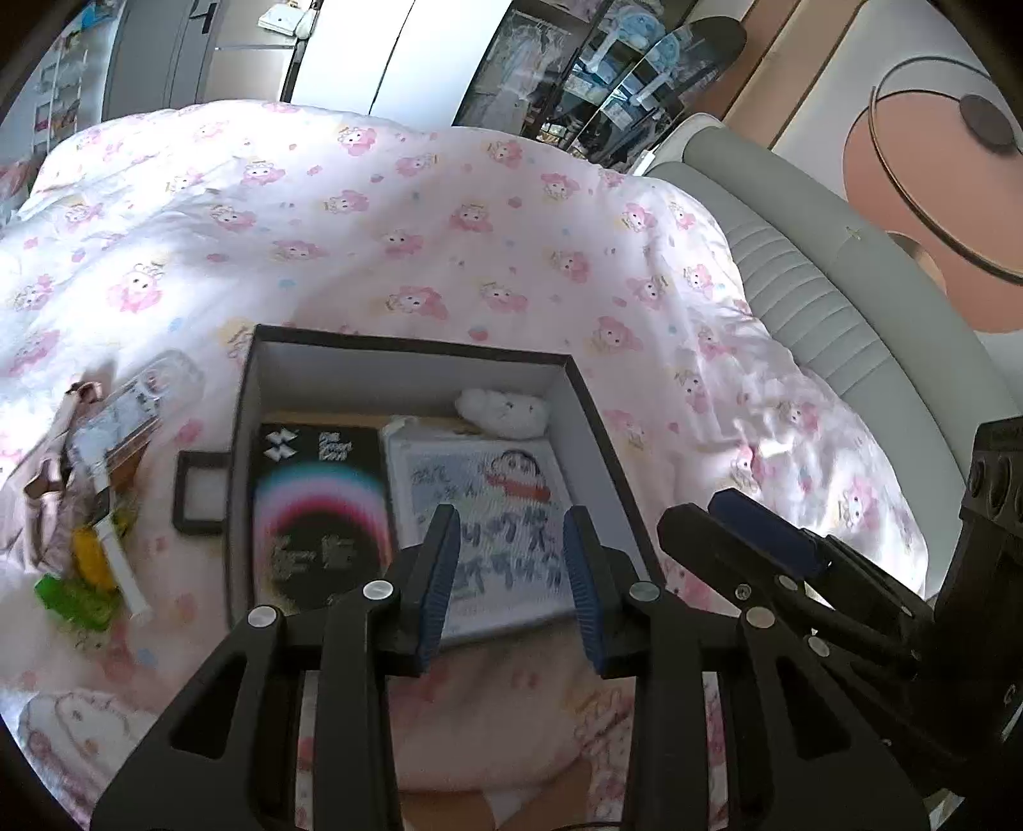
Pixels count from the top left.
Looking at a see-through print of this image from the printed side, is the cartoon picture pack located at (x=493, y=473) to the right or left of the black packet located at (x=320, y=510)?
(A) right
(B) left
A
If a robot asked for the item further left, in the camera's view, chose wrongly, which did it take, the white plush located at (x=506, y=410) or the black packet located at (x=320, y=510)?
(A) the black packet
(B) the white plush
B
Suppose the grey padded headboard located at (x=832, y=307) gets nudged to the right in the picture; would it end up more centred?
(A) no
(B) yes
A
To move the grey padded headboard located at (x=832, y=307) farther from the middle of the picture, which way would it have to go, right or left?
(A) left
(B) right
B
